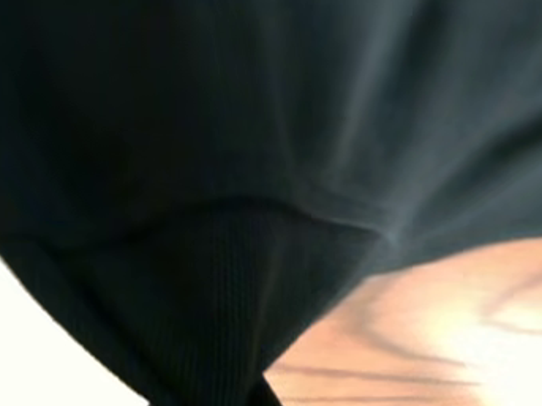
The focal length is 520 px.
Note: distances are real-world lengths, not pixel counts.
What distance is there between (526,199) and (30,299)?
26.1 centimetres

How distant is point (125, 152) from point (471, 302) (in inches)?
8.42

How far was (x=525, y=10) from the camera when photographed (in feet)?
0.86

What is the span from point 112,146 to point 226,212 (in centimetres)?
5.3

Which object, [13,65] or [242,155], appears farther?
[242,155]

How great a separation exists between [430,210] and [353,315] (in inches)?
2.58

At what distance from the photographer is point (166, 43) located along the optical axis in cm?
18.8

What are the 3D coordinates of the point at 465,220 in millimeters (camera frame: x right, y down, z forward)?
(102, 9, 283)

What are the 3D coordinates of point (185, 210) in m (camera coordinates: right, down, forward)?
(-0.035, 0.003, 0.204)

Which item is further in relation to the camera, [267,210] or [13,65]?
[267,210]

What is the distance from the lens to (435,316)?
290 millimetres

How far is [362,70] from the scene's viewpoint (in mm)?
228

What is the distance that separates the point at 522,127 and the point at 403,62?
0.09m

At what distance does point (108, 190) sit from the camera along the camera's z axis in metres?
0.19

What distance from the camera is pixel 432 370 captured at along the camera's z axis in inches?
11.77

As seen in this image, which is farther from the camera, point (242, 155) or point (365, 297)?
point (365, 297)

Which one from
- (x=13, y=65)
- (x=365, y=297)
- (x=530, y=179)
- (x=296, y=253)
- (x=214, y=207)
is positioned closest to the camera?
(x=13, y=65)

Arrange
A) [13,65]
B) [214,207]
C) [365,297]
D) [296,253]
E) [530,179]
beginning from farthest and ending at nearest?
1. [530,179]
2. [365,297]
3. [296,253]
4. [214,207]
5. [13,65]

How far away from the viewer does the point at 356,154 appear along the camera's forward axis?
238mm

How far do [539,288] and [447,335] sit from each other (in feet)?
0.24

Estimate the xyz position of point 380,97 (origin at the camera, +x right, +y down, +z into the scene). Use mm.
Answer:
(48, -47, 236)

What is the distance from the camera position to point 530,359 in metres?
0.34

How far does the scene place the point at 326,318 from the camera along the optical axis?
0.25 m
